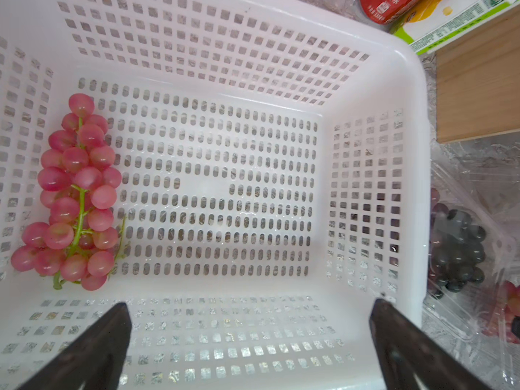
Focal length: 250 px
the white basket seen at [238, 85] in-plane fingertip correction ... 1.3 centimetres left, 5.0 centimetres up
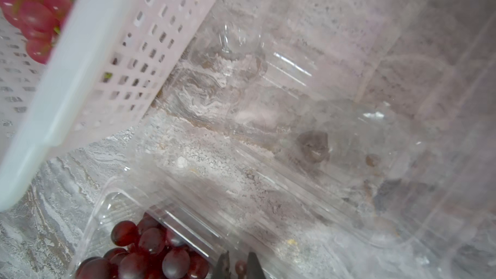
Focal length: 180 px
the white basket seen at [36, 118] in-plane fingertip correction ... 7.5 centimetres left, 7.0 centimetres up
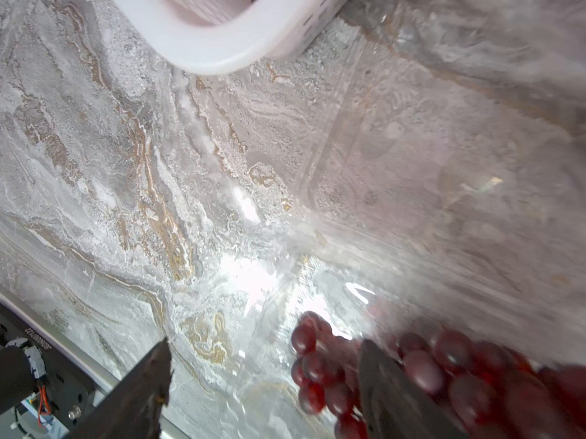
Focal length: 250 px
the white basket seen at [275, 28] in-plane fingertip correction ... 0.4 centimetres right, 10.2 centimetres up
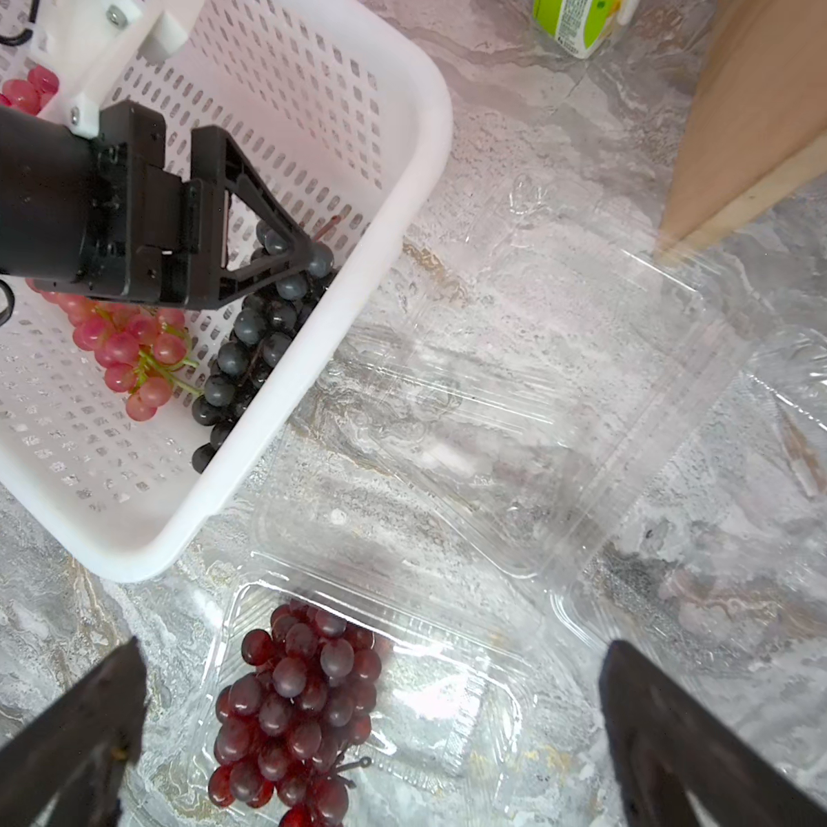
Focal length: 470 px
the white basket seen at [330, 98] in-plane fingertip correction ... 2.1 centimetres left, 11.4 centimetres up
